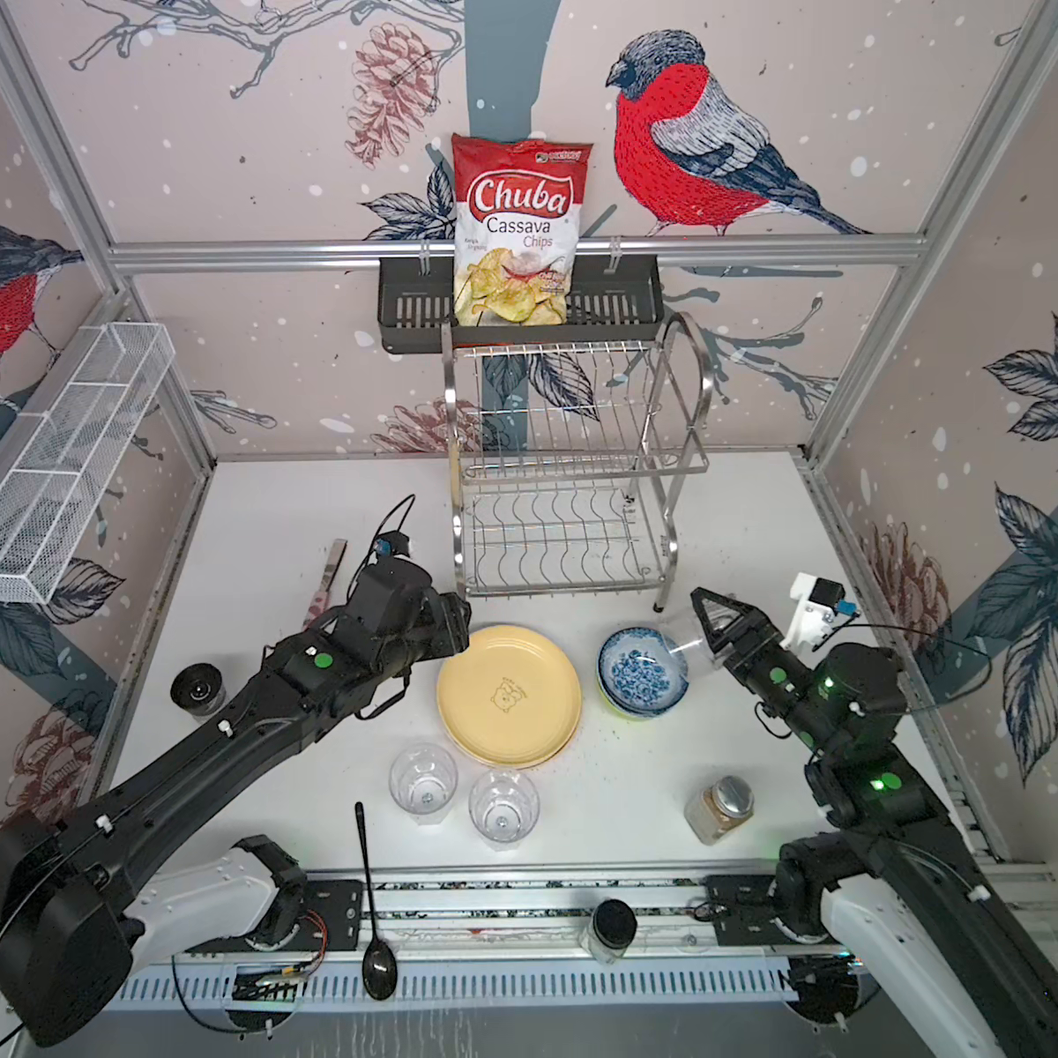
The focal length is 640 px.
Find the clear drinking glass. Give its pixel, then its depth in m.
(424, 780), 0.845 m
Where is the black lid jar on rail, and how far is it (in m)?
(614, 927), 0.652 m
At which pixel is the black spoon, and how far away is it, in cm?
(381, 976), 70.8 cm
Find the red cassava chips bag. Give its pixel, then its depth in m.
(518, 201), 0.842 m
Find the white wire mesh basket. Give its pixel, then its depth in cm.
(58, 459), 80.3 cm
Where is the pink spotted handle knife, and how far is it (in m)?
(335, 555), 1.077 m
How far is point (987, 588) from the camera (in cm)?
85.4
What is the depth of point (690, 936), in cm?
73.1
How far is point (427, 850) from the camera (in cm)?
79.8
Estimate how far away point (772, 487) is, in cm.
120.5
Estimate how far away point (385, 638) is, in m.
0.595
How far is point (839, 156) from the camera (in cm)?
87.9
